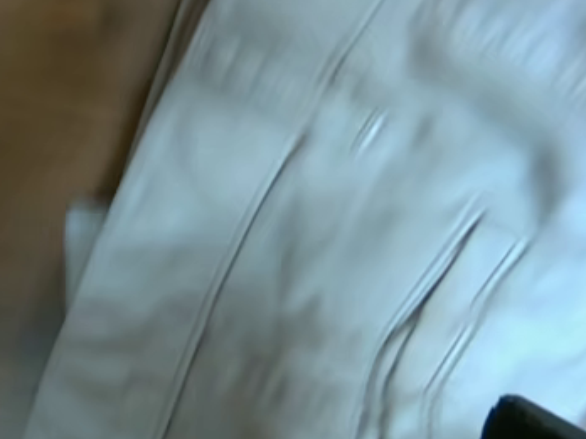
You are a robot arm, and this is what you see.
gap between jaw tips and the cloth at pixel [435, 222] (centimetres)? -> 12.6 centimetres
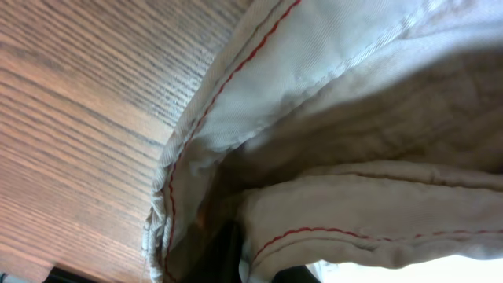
gap between jaw tips and the beige cloth at pixel [351, 85] (centimetres)? -> 6.7 centimetres
